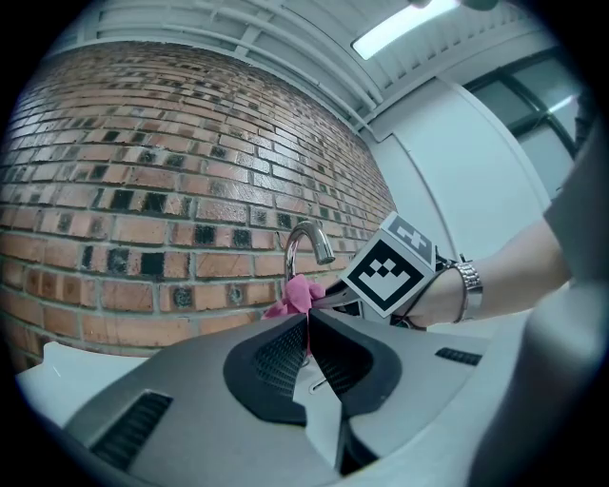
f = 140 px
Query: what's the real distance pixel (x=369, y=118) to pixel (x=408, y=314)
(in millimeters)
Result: 2226
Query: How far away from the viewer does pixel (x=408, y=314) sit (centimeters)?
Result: 13.1
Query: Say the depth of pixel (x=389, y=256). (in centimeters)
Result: 11.5
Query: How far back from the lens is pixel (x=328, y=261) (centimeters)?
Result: 17.1
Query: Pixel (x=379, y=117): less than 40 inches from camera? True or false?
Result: False.
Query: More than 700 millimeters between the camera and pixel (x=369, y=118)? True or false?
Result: True.
